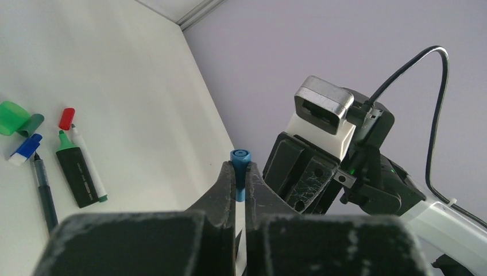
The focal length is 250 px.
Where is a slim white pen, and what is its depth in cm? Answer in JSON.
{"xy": [89, 164], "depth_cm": 31.5}
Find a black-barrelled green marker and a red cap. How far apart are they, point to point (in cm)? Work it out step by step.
Black-barrelled green marker: at (77, 175), depth ≈ 29.4 cm
Red cap: at (67, 118), depth ≈ 31.8 cm
Difference in the image plane ≈ 7.7 cm
Depth difference = 31.8 − 29.4 = 2.4 cm
Straight-line distance = √(difference in the image plane² + depth difference²) = √(7.7² + 2.4²) = 8.1 cm
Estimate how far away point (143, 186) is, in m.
0.389
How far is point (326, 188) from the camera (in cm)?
23.1
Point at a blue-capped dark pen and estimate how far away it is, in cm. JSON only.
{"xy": [43, 187], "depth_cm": 26.4}
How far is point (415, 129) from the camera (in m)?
0.629
